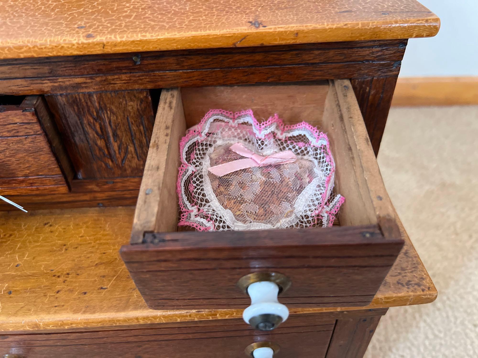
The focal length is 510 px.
The distance between the lens and the second open drawer at x=264, y=251 is 9 inches.
The image puts the floral fabric pincushion at x=254, y=174 at a depth of 12 inches.
The pink ribbon bow has a depth from the camera of 12 inches.
